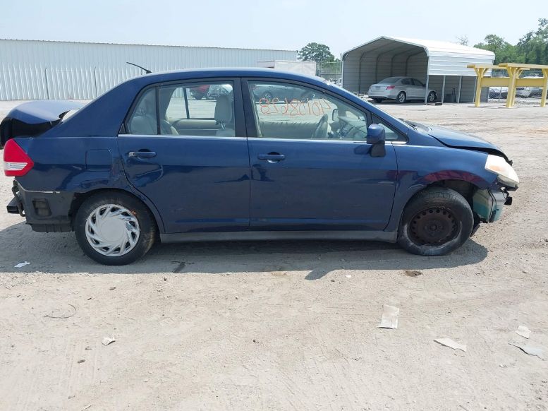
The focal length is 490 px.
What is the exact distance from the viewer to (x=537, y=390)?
2.84m

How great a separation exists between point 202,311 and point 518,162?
26.1ft

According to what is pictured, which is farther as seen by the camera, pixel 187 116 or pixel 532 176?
pixel 532 176

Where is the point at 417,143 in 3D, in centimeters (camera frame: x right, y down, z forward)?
(133, -58, 455)

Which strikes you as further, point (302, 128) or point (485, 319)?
point (302, 128)

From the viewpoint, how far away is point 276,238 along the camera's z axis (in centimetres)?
465

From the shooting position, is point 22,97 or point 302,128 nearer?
point 302,128

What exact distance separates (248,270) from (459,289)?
1.84 m

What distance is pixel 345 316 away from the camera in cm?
369

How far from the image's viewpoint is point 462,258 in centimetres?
482

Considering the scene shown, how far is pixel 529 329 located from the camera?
11.5 feet

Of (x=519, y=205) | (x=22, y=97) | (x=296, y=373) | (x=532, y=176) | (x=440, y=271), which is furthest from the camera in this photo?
(x=22, y=97)

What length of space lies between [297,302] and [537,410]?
1.79 meters

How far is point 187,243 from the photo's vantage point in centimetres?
524

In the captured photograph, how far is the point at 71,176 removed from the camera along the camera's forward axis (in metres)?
4.38

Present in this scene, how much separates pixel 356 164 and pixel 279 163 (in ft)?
2.29

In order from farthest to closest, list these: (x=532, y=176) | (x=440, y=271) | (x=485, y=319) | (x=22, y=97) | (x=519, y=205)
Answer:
1. (x=22, y=97)
2. (x=532, y=176)
3. (x=519, y=205)
4. (x=440, y=271)
5. (x=485, y=319)

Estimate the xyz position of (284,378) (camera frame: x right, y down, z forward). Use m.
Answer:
(0.06, 1.04, 2.96)

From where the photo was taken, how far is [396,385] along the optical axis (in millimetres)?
2890

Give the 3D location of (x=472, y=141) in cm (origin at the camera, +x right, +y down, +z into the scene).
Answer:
(196, -63, 484)

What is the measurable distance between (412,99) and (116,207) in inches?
1202

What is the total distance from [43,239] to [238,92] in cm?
274

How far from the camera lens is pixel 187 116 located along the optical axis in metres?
4.53
